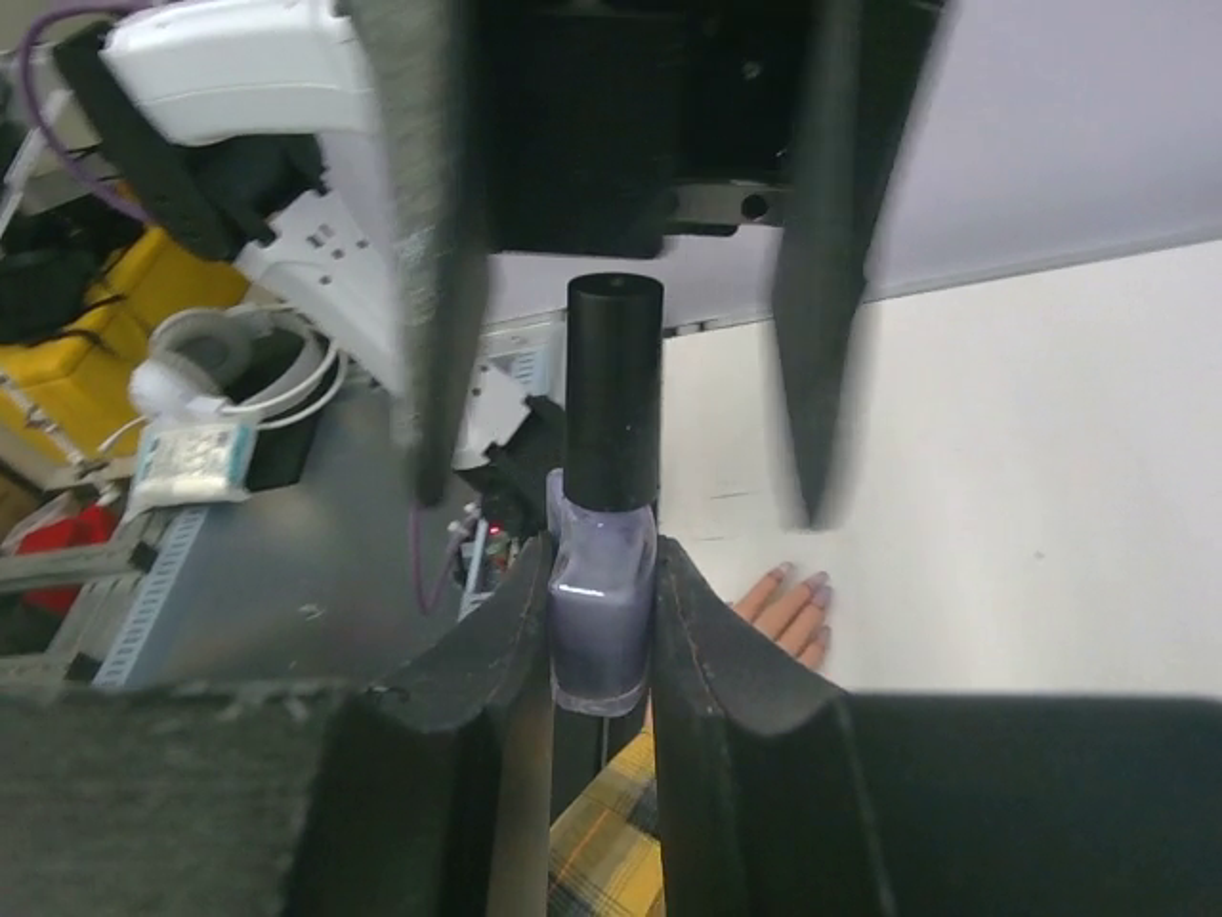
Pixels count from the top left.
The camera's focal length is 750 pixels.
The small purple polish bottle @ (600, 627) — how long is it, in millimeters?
Somewhere around 72 millimeters.
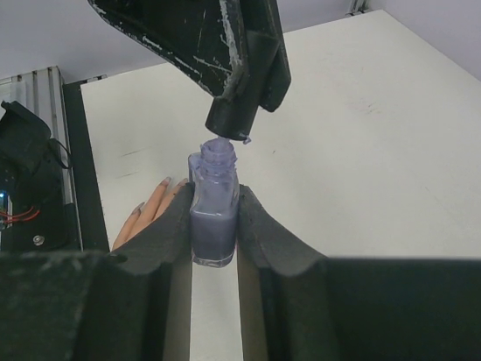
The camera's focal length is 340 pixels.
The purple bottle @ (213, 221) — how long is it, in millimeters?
Somewhere around 47 millimeters.
